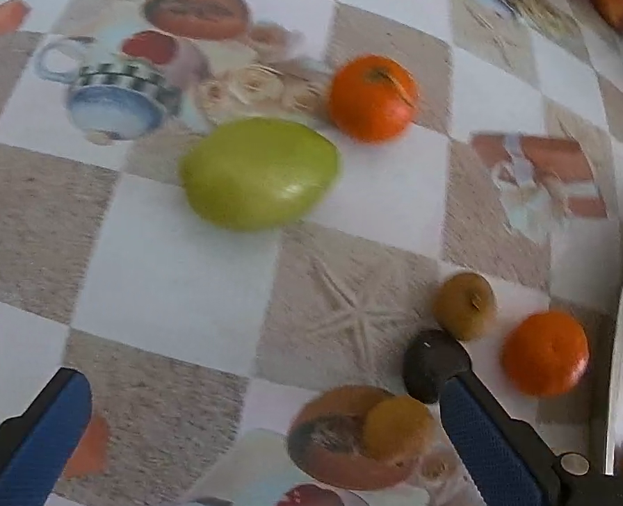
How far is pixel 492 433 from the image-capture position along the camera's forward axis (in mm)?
85

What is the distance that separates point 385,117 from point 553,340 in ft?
0.36

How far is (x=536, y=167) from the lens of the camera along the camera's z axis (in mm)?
203

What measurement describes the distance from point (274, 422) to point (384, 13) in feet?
0.67

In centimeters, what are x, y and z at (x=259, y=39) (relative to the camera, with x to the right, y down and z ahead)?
(-2.2, -10.0, 18.1)

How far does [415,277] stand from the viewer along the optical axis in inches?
6.70

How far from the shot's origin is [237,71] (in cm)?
17.4

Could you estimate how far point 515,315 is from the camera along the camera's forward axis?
0.586 feet

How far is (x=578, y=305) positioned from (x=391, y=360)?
115 millimetres

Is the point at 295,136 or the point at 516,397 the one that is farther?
the point at 516,397

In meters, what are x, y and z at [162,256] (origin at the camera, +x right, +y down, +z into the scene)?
(-0.053, 0.001, 0.147)

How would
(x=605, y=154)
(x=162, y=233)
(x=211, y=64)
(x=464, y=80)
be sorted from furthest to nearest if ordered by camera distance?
(x=605, y=154), (x=464, y=80), (x=211, y=64), (x=162, y=233)

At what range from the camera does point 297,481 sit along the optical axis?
138 millimetres

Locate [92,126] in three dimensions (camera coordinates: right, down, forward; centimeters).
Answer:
(-8.8, -5.2, 15.2)

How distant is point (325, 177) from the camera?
0.465 ft

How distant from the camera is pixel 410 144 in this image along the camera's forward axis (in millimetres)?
185

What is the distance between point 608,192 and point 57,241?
0.963 feet

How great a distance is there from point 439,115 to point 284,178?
10.3 cm

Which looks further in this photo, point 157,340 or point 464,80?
point 464,80

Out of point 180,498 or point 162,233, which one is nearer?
point 180,498

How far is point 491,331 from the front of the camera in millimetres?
173

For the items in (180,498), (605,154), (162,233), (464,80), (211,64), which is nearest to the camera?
(180,498)

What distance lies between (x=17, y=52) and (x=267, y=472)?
213 millimetres
